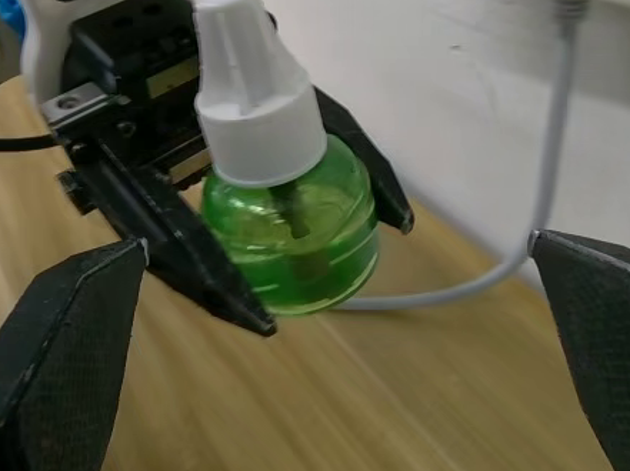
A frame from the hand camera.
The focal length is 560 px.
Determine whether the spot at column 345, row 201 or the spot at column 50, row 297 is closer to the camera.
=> The spot at column 50, row 297.
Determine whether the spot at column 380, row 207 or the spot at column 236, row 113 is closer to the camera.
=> The spot at column 236, row 113.
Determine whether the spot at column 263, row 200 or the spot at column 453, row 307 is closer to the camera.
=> The spot at column 263, row 200.
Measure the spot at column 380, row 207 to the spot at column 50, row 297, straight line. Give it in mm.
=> 100 millimetres.
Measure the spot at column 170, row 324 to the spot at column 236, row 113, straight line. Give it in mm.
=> 218 millimetres.
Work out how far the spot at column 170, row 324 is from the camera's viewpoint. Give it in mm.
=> 316 millimetres.
